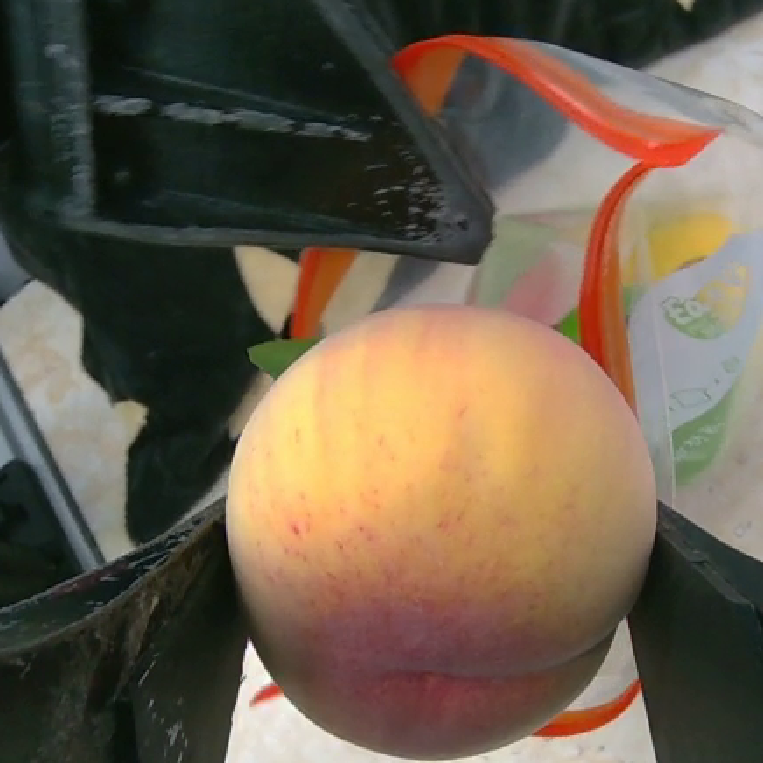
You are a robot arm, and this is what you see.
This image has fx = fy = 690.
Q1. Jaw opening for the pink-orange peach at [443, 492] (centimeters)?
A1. about 6.6cm

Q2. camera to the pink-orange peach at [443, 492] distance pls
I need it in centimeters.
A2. about 9.2cm

